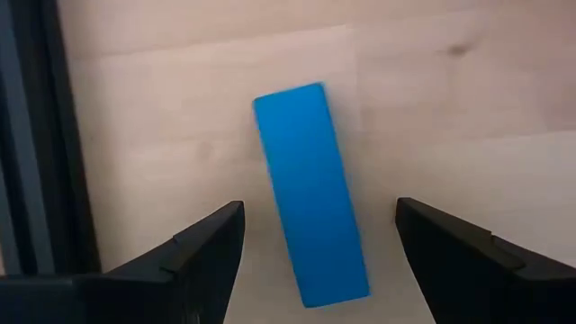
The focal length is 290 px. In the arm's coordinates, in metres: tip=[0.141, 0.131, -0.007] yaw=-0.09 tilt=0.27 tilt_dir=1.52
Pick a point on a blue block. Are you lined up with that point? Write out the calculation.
Blue block: pixel (310, 193)
Going straight down, the gripper lands at: (317, 215)
Error right in the image: about -0.003 m
Error up in the image: about 0.011 m
Image right, in the arm's axes = (cos(yaw), sin(yaw)) = (cos(-0.09), sin(-0.09)) = (0.996, -0.090)
Image up, in the arm's axes = (-sin(yaw), cos(yaw)) = (0.090, 0.996)
Move = error right * image right + error up * image up = -0.003 * (0.996, -0.090) + 0.011 * (0.090, 0.996) = (-0.002, 0.011) m
Goal = tip + move = (0.141, 0.131) + (-0.002, 0.011) = (0.139, 0.142) m
Distance to move = sqrt((-0.002)^2 + 0.011^2) = 0.011 m
Lined up (within 0.02 m)? 0.011 < 0.02, so yes
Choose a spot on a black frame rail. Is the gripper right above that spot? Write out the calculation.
Black frame rail: pixel (40, 135)
Going straight down, the gripper lands at: (317, 215)
Error right in the image: about -0.097 m
Error up in the image: about 0.030 m
Image right, in the arm's axes = (cos(yaw), sin(yaw)) = (cos(-0.09), sin(-0.09)) = (0.996, -0.090)
Image up, in the arm's axes = (-sin(yaw), cos(yaw)) = (0.090, 0.996)
Move = error right * image right + error up * image up = -0.097 * (0.996, -0.090) + 0.030 * (0.090, 0.996) = (-0.094, 0.039) m
Goal = tip + move = (0.141, 0.131) + (-0.094, 0.039) = (0.047, 0.170) m
Distance to move = sqrt((-0.094)^2 + 0.039^2) = 0.102 m
Lined up (within 0.02 m)? 0.102 >= 0.02, so no
